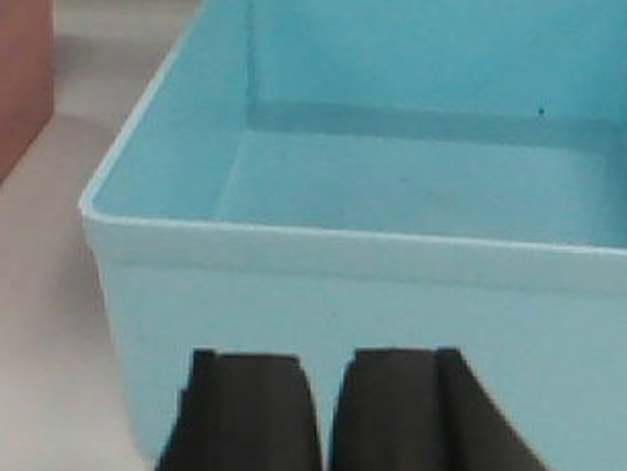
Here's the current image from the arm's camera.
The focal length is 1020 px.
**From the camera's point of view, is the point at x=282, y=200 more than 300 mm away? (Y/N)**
Y

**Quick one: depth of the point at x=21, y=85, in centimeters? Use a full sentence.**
The depth of the point at x=21, y=85 is 54.5 cm.

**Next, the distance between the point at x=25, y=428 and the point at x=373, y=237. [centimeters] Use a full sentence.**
The distance separating the point at x=25, y=428 and the point at x=373, y=237 is roughly 16.5 cm.

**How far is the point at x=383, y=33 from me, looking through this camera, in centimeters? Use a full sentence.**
From the lens, the point at x=383, y=33 is about 57.9 cm away.

